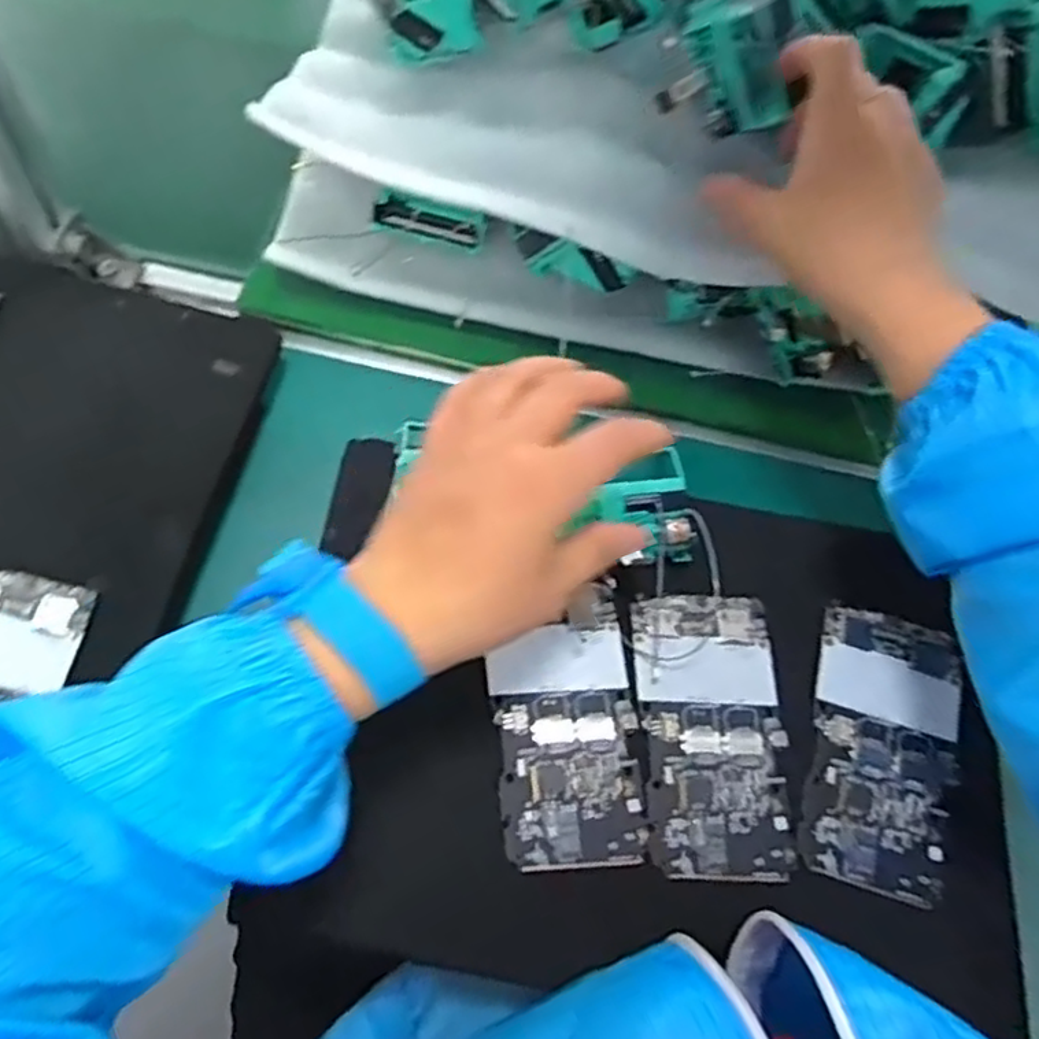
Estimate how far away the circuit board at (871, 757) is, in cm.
38.8
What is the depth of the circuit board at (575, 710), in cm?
38.4
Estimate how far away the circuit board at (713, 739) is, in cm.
38.5
